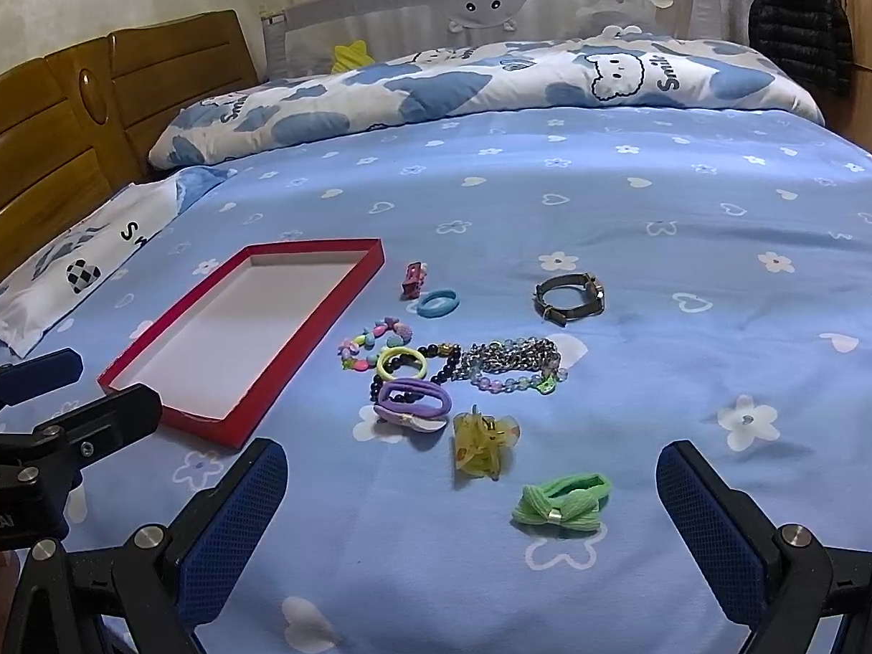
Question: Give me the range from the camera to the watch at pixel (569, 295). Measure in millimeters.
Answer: 385

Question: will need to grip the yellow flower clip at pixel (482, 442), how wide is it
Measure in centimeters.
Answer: 3.6

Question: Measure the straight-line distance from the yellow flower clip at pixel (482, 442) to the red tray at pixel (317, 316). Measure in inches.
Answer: 7.7

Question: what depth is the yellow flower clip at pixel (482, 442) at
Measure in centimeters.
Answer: 24.8

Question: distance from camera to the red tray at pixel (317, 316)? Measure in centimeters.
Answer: 36.5

